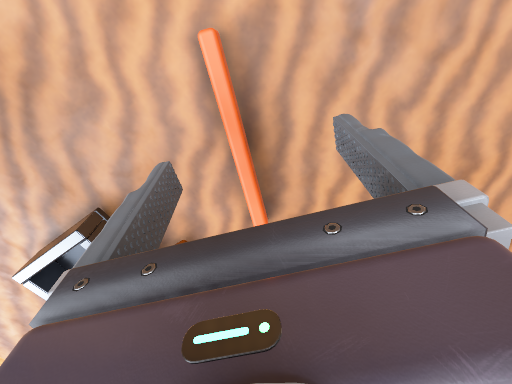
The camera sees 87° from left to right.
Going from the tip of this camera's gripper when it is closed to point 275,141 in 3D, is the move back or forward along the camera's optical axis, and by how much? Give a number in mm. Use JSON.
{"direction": "forward", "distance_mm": 65}

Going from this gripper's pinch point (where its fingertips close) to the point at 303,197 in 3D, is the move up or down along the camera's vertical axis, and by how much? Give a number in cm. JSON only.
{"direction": "down", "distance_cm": 3.1}

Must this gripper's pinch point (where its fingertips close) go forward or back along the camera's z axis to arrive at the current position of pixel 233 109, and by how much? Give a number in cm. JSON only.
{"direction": "forward", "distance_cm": 2.8}

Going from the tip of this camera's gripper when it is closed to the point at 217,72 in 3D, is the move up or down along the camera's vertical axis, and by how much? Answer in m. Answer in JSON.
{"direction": "up", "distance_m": 0.063}

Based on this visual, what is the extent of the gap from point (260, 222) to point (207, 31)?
16.4 centimetres

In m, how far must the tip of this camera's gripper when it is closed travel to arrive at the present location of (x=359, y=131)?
0.071

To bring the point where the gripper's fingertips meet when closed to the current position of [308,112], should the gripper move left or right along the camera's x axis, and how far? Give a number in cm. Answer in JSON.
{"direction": "right", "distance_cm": 4.8}

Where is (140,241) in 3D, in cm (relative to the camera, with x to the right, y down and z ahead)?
(-5.4, 2.3, 12.6)

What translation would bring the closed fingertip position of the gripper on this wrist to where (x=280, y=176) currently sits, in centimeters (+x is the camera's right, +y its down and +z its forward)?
(2.6, 1.0, 8.2)

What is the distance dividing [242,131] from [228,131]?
0.012 metres

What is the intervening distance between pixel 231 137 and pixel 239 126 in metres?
0.011

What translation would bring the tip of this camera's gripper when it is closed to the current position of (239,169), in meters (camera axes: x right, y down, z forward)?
(-0.012, 0.005, 0.052)

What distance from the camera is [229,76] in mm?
212

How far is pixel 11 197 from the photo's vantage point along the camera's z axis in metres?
0.272

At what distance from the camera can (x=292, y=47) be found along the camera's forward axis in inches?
8.41

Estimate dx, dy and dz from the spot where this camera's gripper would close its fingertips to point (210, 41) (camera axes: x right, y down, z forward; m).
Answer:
(-0.030, -0.081, 0.006)

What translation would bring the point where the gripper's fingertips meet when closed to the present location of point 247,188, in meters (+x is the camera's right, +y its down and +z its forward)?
(-0.006, 0.022, 0.060)

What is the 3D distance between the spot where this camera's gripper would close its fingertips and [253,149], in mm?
70

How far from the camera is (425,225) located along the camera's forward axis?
0.061 metres

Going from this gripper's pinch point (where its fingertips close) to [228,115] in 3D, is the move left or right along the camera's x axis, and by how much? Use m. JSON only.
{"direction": "left", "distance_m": 0.020}
